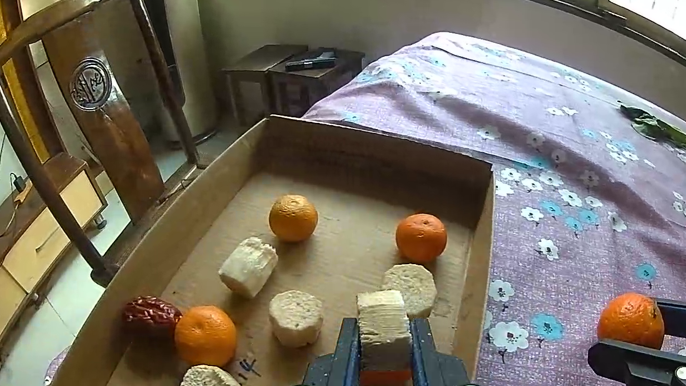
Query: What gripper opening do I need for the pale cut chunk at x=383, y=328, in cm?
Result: Roughly 1.6cm
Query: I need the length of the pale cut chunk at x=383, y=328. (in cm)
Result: Roughly 2.8cm
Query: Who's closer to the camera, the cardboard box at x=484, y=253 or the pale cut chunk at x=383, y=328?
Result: The pale cut chunk
